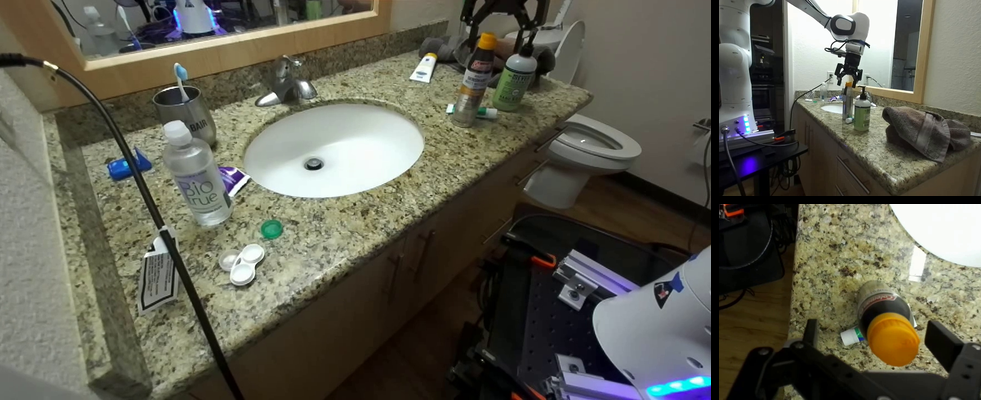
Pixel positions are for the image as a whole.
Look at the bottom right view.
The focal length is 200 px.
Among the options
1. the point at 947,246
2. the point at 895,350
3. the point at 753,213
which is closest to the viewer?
the point at 895,350

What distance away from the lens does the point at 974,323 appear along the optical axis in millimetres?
322

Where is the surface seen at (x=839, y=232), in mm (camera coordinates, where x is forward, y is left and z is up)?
(311, 17, 108)

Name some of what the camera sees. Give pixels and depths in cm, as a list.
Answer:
- small white tube [851, 336]: 31.6 cm

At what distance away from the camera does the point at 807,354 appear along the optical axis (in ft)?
0.344

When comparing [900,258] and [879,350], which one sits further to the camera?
[900,258]

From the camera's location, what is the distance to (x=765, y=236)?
1.384 ft

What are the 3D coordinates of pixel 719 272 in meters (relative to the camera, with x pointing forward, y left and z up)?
(0.444, 0.302, 0.069)

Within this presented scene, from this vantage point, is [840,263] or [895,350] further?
[840,263]

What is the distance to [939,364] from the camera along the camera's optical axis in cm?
33.8

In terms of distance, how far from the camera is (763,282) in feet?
1.489

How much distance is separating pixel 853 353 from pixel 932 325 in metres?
0.214

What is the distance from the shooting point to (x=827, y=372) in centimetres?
8.5

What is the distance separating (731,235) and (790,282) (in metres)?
0.739

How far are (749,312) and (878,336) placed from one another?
125.0 cm

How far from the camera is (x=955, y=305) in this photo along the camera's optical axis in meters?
0.319

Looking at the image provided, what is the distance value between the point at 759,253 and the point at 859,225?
24.6 centimetres

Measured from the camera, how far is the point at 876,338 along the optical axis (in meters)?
0.131
